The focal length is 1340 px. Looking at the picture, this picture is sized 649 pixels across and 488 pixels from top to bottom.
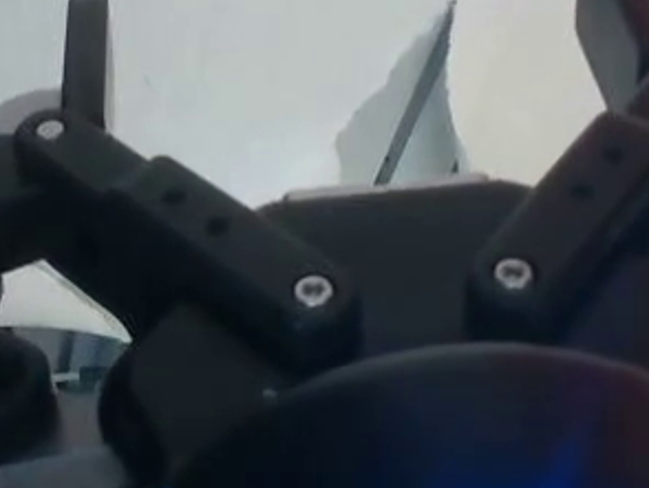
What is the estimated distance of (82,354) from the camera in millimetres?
840

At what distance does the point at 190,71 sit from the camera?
0.669m

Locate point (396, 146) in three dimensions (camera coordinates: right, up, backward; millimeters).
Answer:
(39, 53, -735)

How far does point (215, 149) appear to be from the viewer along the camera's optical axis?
2.340 ft

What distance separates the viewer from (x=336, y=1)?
639 millimetres

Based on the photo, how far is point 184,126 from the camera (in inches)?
27.62

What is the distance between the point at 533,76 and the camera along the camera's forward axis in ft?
2.284

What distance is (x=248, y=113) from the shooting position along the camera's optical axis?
0.696 metres

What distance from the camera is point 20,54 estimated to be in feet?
2.126

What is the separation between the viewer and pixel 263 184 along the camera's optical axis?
736 mm
